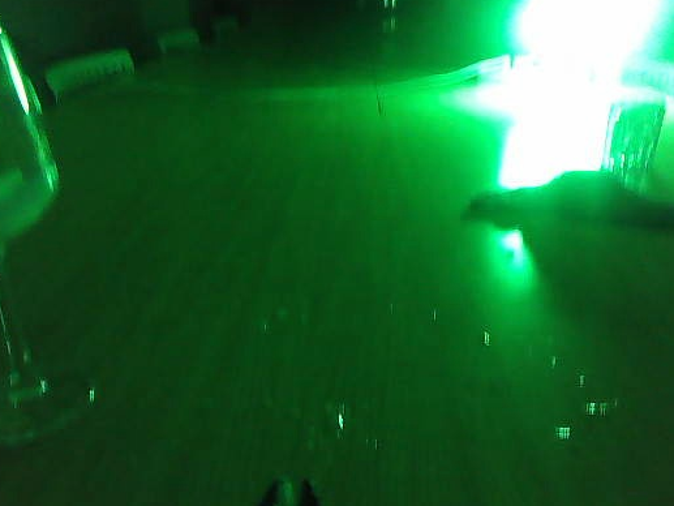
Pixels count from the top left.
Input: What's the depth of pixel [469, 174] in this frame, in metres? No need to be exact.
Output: 0.85
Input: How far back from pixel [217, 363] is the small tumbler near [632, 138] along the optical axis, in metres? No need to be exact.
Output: 0.46
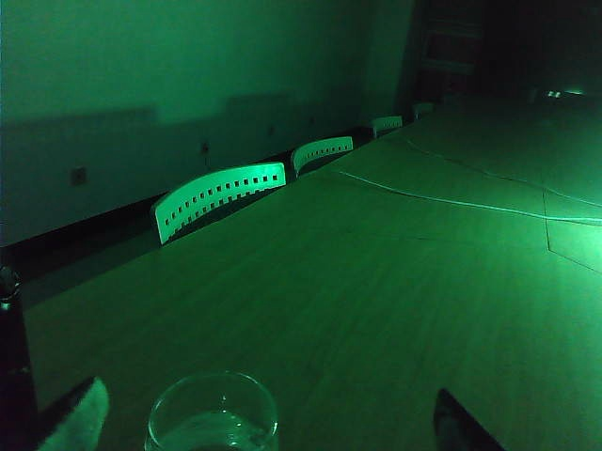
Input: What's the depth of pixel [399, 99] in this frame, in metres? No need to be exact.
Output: 5.56
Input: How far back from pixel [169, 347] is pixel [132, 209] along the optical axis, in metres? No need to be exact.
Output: 2.23
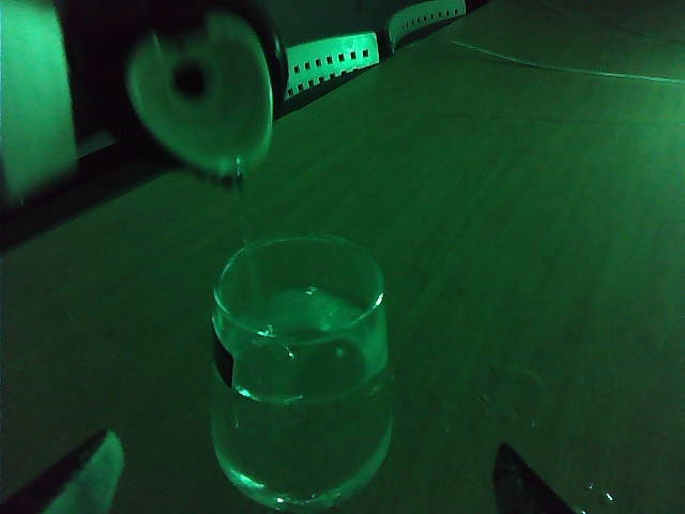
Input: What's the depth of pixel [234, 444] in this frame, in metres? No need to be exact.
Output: 0.19
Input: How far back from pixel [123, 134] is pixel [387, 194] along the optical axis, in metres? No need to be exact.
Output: 0.52
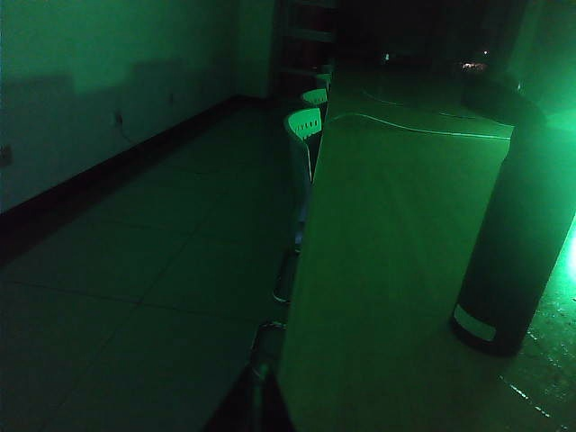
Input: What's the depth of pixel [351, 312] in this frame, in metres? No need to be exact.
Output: 0.41
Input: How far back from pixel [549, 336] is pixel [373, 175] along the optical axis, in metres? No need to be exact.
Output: 0.44
